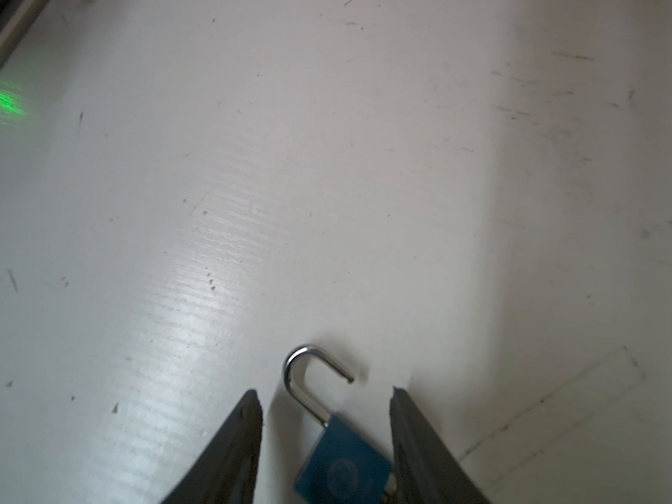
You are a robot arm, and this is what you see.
Per the end effector's camera, does it need to go up or down to point at the blue padlock?

Down

